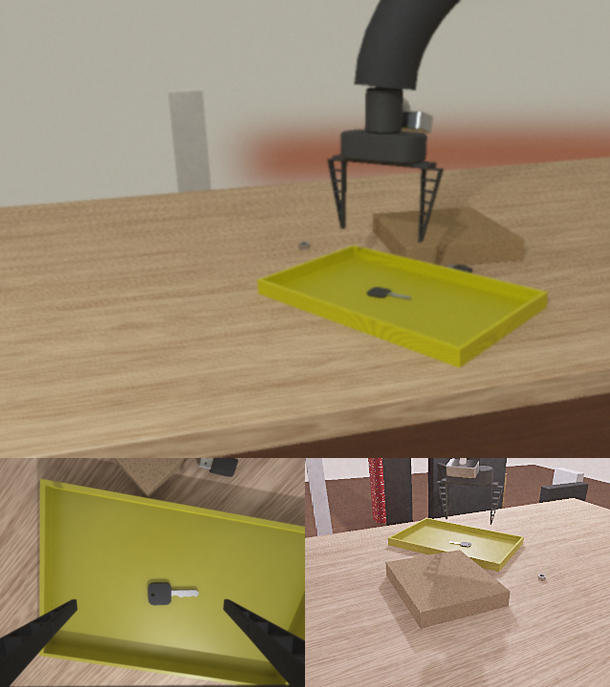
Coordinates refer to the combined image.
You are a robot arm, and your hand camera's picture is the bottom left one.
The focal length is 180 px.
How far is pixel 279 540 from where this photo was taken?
19.3cm

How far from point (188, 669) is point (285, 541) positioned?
187mm

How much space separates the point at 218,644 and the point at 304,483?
0.20 meters

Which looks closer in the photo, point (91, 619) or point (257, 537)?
point (257, 537)

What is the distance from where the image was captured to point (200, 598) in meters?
0.21

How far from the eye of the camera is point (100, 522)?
191mm

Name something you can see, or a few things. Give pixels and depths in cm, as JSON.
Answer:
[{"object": "USB stick", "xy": [218, 463], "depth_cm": 16.9}, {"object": "key", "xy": [166, 593], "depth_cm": 20.7}, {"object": "tray", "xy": [181, 554], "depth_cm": 19.9}]

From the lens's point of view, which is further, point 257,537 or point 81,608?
point 81,608

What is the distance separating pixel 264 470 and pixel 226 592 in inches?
5.10

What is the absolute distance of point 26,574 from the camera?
21.0 centimetres

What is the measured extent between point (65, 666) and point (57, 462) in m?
0.24

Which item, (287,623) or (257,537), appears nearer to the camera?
(257,537)

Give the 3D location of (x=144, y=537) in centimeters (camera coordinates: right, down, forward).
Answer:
(-0.9, -3.7, 19.4)

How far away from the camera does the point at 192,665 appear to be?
0.772 ft

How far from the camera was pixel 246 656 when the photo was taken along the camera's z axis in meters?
0.23

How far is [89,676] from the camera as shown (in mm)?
248

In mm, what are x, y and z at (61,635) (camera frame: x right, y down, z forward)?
(-115, 79, 228)

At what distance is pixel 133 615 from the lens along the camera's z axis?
0.719ft
